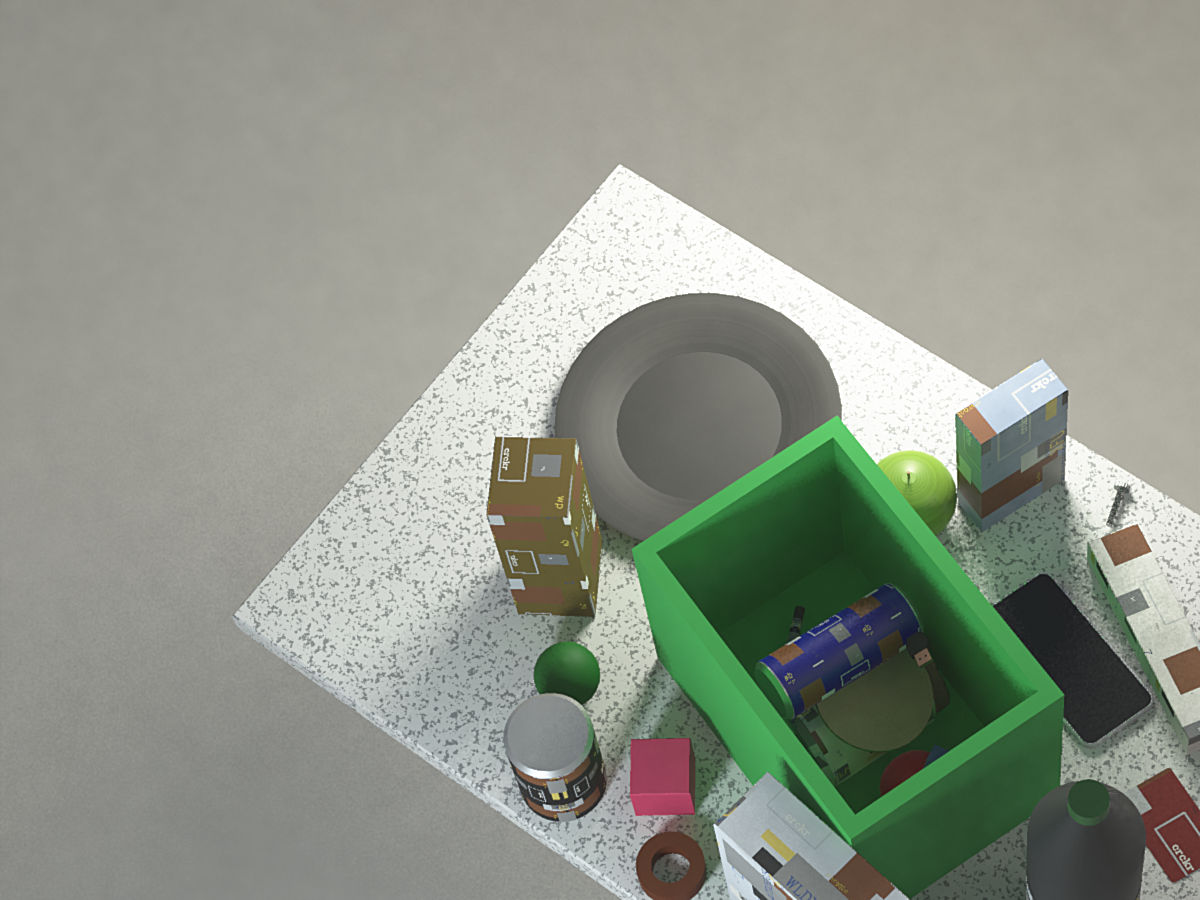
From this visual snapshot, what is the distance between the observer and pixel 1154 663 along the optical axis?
2712 millimetres

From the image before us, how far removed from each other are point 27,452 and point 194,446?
20.0 centimetres

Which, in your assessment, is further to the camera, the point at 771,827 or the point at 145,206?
the point at 145,206

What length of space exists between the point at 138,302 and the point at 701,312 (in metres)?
1.181

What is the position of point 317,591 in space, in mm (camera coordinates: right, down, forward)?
(-247, 124, 2864)

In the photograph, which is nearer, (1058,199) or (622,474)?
(622,474)

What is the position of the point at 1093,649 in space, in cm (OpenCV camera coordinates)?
(41.4, 16.7, 275.2)

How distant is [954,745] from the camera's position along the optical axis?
8.964ft

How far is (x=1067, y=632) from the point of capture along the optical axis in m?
2.761

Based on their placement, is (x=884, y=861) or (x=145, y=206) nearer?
(x=884, y=861)

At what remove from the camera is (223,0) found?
4.108 meters

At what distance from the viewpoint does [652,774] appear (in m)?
2.700

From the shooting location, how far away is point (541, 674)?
9.032ft

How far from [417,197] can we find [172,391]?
0.378 m

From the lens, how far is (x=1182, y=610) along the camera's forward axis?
2.731 meters

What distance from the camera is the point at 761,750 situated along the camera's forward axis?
8.540ft

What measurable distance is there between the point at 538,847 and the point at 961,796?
1.073 metres
